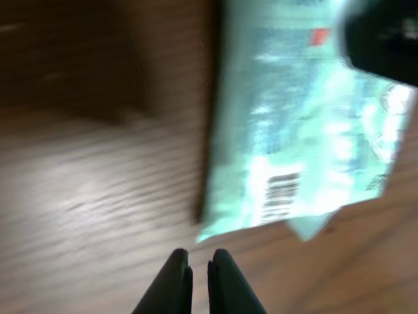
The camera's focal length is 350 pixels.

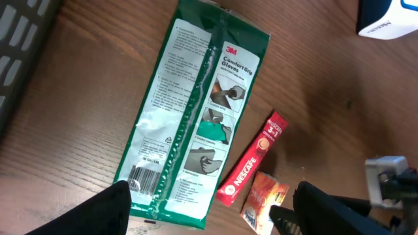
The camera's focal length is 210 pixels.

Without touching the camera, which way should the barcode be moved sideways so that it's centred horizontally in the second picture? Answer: Right.
